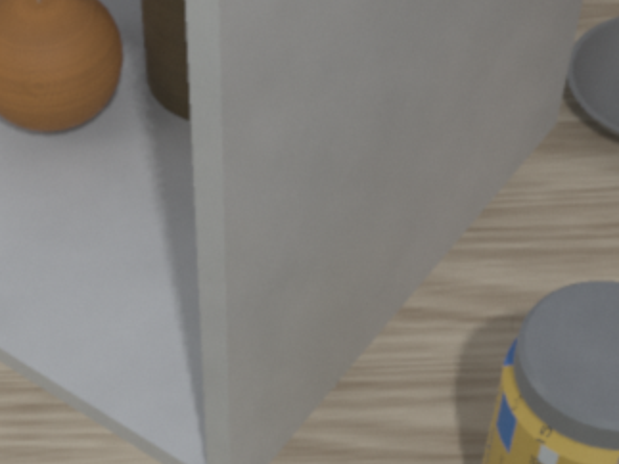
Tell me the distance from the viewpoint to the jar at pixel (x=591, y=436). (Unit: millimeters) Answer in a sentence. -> The jar at pixel (x=591, y=436) sits about 498 mm away.
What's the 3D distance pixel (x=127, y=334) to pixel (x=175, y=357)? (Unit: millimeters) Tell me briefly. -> Around 24 mm, point to point.
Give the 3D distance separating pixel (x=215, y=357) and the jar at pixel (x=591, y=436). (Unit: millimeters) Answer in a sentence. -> My estimate is 128 mm.
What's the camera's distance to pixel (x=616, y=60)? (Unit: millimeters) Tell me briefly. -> Somewhere near 767 mm.
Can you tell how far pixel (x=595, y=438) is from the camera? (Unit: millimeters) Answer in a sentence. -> It's about 498 mm away.
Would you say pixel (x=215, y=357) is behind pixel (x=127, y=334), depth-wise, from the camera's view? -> No.
